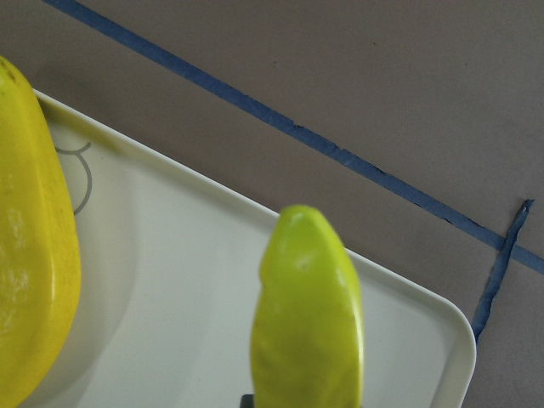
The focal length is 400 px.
Query: does the surface at (127, 31) sit further than 5.2 in away from the lens
Yes or no?
Result: Yes
Query: I want to know how far the surface at (425, 308) is from the camera.
Result: I'd estimate 9.9 in.
Query: Measure the straight-line distance from the surface at (529, 346) to the surface at (425, 308).
Result: 3.2 in
Query: please estimate depth for the surface at (429, 274)
Result: I'd estimate 10.1 in.
Query: The surface at (184, 93) is how far from the camera?
Result: The camera is 9.6 in from the surface at (184, 93).
Query: Where along the depth axis is the surface at (340, 56), counting from the camera?
Result: The camera is 10.4 in from the surface at (340, 56).
Query: Tell me the distance from the viewpoint to the surface at (473, 131).
Result: Close to 10.8 in.
